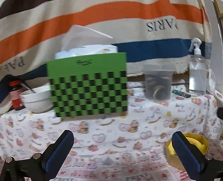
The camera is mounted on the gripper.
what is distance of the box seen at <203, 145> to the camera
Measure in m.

0.218 m

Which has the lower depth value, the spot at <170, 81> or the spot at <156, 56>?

the spot at <170, 81>

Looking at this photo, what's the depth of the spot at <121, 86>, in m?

0.250 m

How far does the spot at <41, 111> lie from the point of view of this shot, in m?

0.278 m

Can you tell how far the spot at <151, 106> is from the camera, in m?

0.291 m

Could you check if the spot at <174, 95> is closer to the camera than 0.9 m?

yes

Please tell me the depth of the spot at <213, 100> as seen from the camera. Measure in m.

0.298 m

